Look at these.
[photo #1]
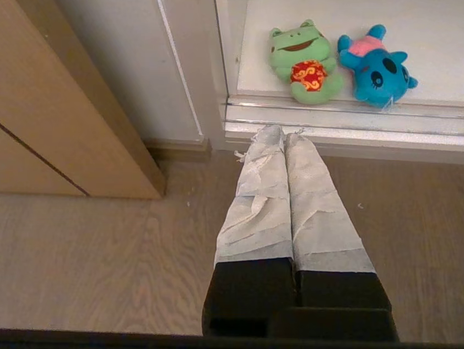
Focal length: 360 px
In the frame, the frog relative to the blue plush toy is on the left.
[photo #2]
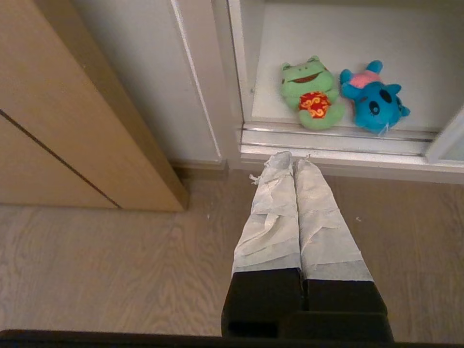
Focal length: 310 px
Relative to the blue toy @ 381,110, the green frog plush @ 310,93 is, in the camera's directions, 15 cm to the left, 5 cm up and 4 cm forward.
